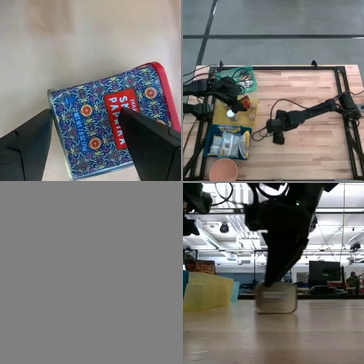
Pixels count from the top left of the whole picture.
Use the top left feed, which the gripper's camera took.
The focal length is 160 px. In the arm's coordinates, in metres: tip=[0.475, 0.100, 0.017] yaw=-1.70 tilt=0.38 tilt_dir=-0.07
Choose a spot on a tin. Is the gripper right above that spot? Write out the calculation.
Tin: at (116, 120)
Where the gripper would land: (90, 116)
Gap right in the image ~ 0.015 m
Gap up in the image ~ -0.001 m
Image right, in the arm's axes = (cos(yaw), sin(yaw)) = (cos(-1.70), sin(-1.70)) = (-0.129, -0.992)
Image up, in the arm's axes = (-sin(yaw), cos(yaw)) = (0.992, -0.129)
Move = gap right * image right + gap up * image up = 0.015 * (-0.129, -0.992) + (-0.001) * (0.992, -0.129) = (-0.003, -0.015) m
New position = tip + move = (0.475, 0.100) + (-0.003, -0.015) = (0.472, 0.085) m
Distance to move = sqrt((-0.003)**2 + (-0.015)**2) = 0.015 m
Lined up (within 0.02 m)? 0.015 < 0.02, so yes
